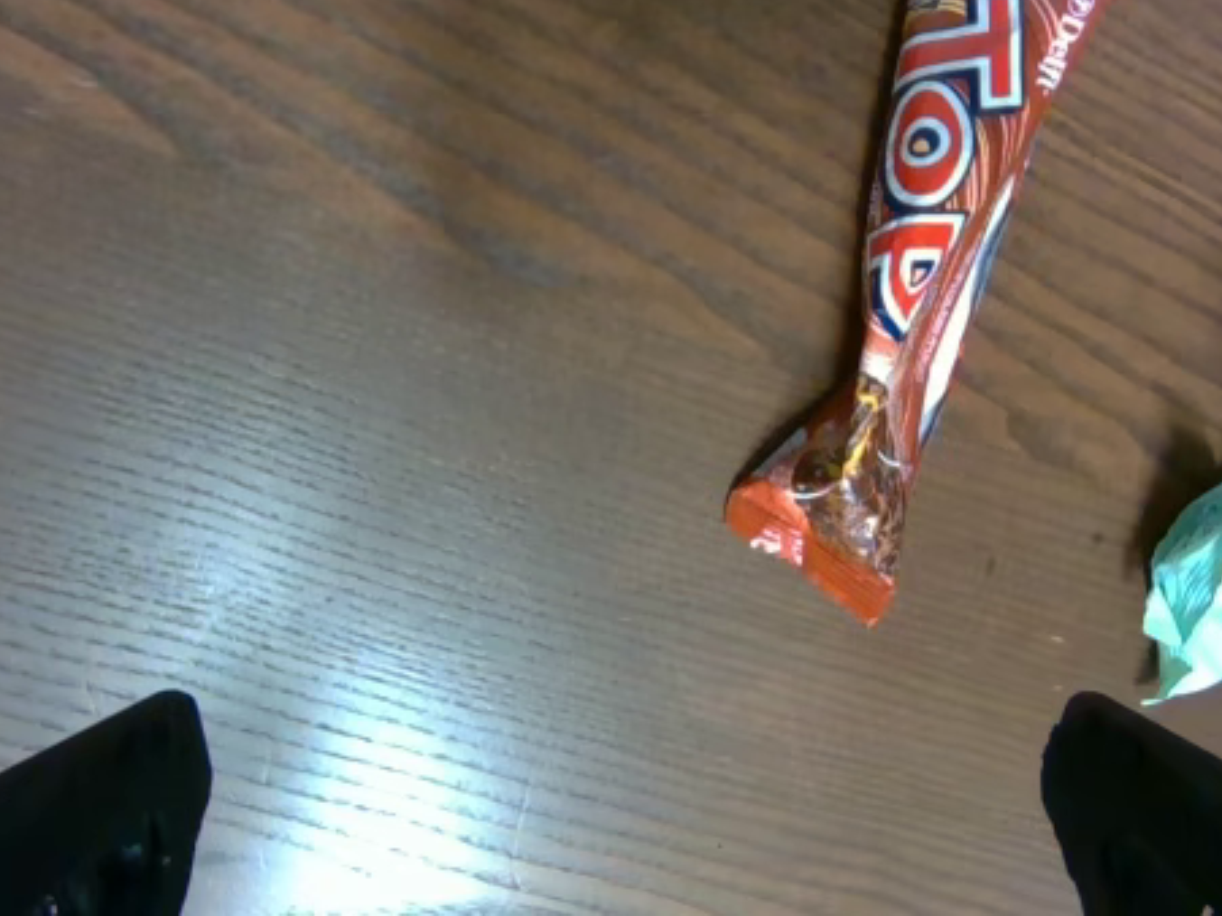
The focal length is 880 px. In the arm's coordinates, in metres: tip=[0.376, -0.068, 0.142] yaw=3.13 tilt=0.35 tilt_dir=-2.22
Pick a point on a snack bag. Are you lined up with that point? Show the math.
Snack bag: pixel (1001, 17)
Where the gripper would land: (501, 456)
Gap right in the image: about 0.120 m
Gap up in the image: about 0.113 m
Image right, in the arm's axes = (cos(yaw), sin(yaw)) = (cos(3.13), sin(3.13)) = (-1.000, 0.012)
Image up, in the arm's axes = (-sin(yaw), cos(yaw)) = (-0.012, -1.000)
Move = gap right * image right + gap up * image up = 0.120 * (-1.000, 0.012) + 0.113 * (-0.012, -1.000) = (-0.121, -0.112) m
Target = tip + move = (0.376, -0.068) + (-0.121, -0.112) = (0.255, -0.180) m
Length of the move = sqrt((-0.121)^2 + (-0.112)^2) = 0.165 m
Lined up (within 0.02 m)? 0.165 >= 0.02, so no
